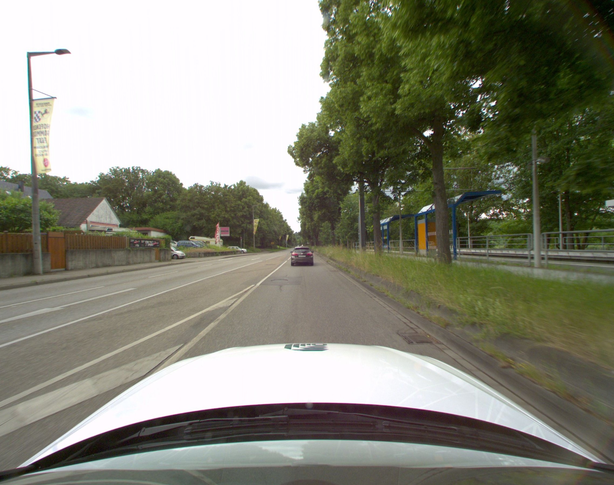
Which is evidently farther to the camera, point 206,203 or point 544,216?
point 206,203

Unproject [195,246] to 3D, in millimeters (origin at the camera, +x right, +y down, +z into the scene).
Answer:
(-15433, 600, 35766)

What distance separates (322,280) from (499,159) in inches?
300

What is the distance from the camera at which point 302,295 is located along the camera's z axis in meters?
7.99

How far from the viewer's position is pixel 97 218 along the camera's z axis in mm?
37295

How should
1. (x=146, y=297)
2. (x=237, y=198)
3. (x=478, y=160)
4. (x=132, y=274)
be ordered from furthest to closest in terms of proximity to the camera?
(x=237, y=198), (x=132, y=274), (x=146, y=297), (x=478, y=160)

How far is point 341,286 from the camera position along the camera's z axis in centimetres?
957

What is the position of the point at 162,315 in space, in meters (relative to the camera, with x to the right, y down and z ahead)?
(-3.28, 1.62, 5.82)

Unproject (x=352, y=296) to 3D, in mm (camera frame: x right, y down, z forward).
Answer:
(1341, 1590, 7763)

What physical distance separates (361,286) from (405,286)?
2845mm

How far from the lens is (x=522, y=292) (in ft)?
12.3

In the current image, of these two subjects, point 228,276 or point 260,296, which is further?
point 228,276

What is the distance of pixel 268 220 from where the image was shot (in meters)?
77.1

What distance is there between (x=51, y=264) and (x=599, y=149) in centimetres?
2080

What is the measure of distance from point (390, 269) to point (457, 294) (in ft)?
11.0

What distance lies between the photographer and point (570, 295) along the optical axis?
312 cm

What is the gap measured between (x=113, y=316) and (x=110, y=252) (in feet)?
52.5

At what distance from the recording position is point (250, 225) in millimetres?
63246

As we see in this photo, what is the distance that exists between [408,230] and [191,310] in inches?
1652

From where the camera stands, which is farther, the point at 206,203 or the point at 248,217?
the point at 248,217

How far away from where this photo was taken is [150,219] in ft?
190

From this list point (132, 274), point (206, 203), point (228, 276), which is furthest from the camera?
point (206, 203)

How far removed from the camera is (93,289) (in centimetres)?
943
